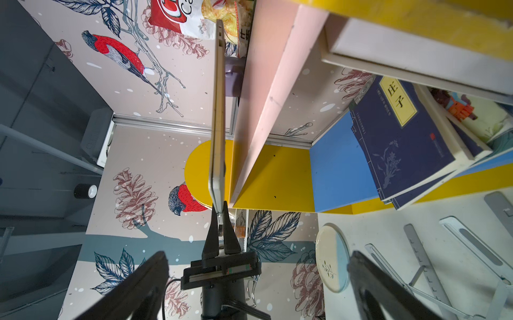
1. aligned with the laptop seen at [217, 124] within 3.5 centimeters?
no
2. What's the approach-axis offset to the laptop seen at [217, 124] from the fingertips?
9.5 centimeters
